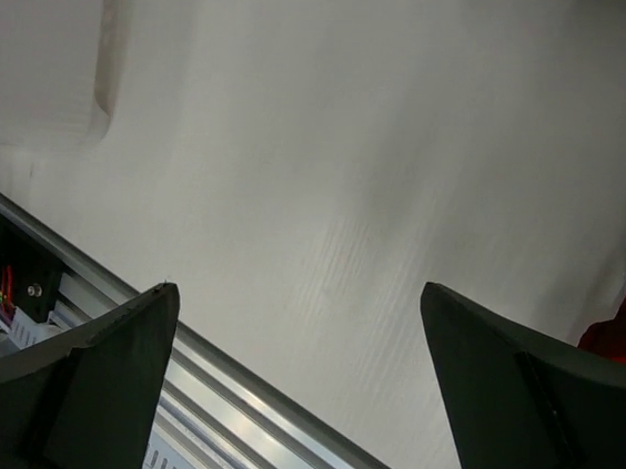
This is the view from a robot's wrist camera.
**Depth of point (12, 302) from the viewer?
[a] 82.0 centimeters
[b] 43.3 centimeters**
[b] 43.3 centimeters

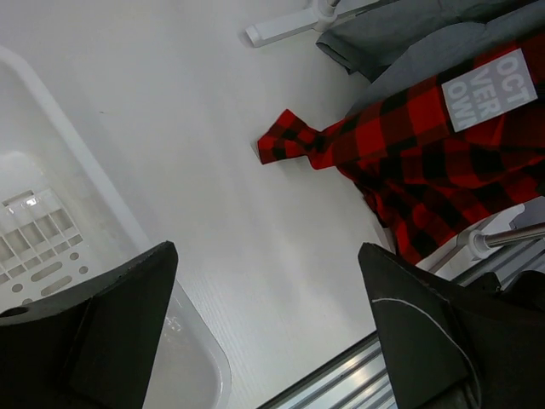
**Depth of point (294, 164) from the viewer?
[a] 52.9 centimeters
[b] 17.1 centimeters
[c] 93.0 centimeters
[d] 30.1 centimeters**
[a] 52.9 centimeters

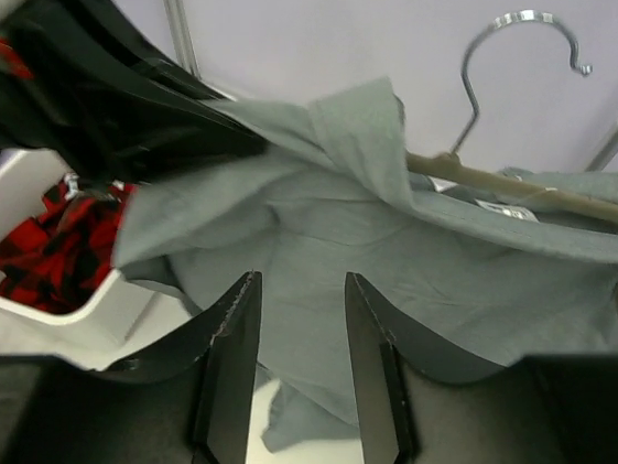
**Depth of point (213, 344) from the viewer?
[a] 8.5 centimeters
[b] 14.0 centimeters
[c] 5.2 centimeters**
[a] 8.5 centimeters

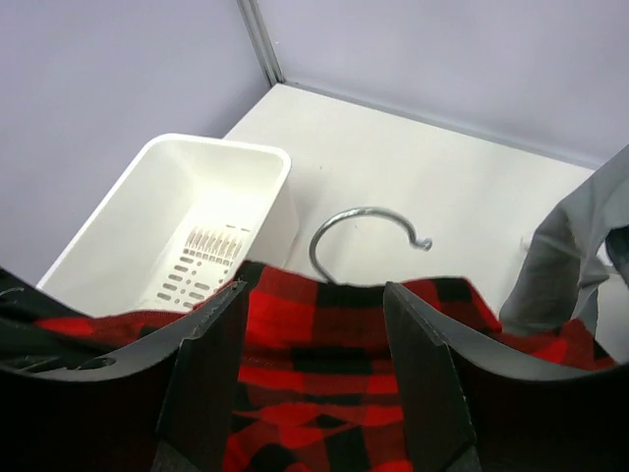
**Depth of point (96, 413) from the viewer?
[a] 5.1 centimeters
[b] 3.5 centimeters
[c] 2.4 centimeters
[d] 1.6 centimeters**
[a] 5.1 centimeters

